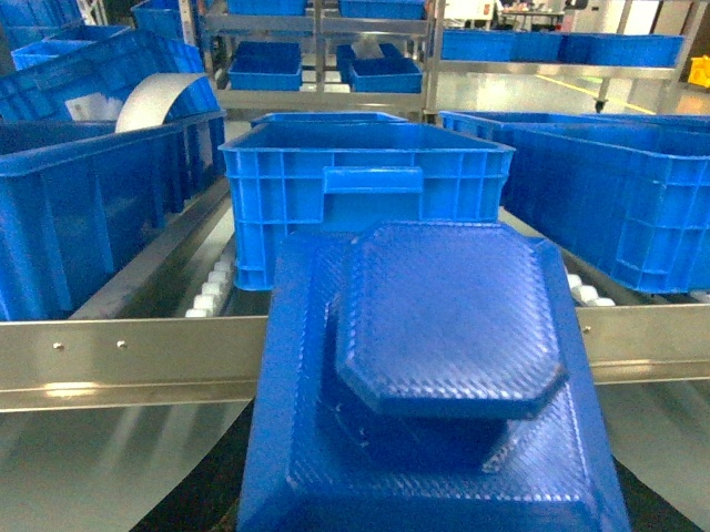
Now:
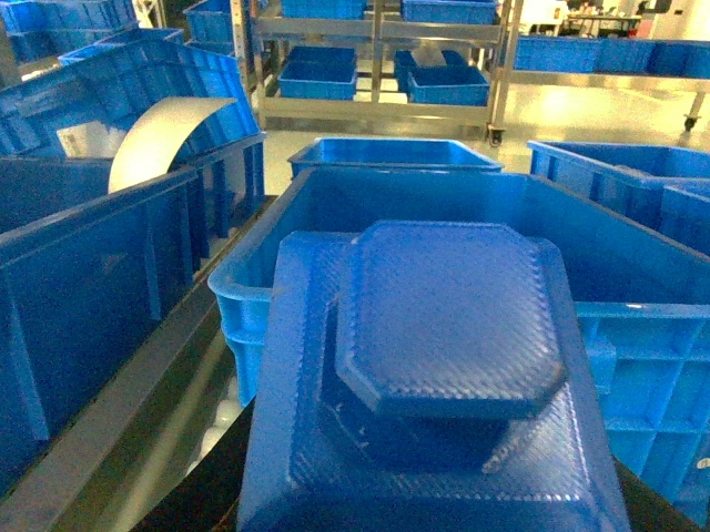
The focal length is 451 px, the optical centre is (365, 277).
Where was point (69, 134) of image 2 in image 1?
[76, 104]
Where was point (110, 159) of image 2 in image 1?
[112, 120]
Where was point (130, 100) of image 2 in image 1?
[124, 76]
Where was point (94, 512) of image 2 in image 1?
[151, 301]
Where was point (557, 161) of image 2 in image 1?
[458, 122]
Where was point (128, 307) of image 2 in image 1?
[144, 212]
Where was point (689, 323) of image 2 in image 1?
[460, 157]
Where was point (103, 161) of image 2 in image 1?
[107, 122]
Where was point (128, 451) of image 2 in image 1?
[163, 279]
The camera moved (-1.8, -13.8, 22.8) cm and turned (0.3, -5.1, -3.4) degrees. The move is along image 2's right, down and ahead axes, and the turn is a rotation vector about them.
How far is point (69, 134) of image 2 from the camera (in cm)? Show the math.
Match in image 1: (76, 104)
Lens distortion: small
Corrected for the turn = (76, 104) rotated by (-0.3, 5.1, 3.4) degrees = (140, 100)
Parallax in x = 140 - 69 = 71 px
Pixels from centre = 140 - 365 = -225 px
Depth = (focal length · move right - pixels from centre · move ahead) / parallax = (451 · (-1.8) - (-225) · 22.8) / 71 = (-811.8 - (-5130)) / 71 = 4318.2 / 71 = 60.8 cm
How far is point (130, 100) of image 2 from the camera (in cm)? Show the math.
Match in image 1: (124, 76)
Lens distortion: small
Corrected for the turn = (124, 76) rotated by (-0.3, 5.1, 3.4) degrees = (185, 75)
Parallax in x = 185 - 130 = 55 px
Pixels from centre = 185 - 365 = -180 px
Depth = (focal length · move right - pixels from centre · move ahead) / parallax = (451 · (-1.8) - (-180) · 22.8) / 55 = (-811.8 - (-4104)) / 55 = 3292.2 / 55 = 59.9 cm
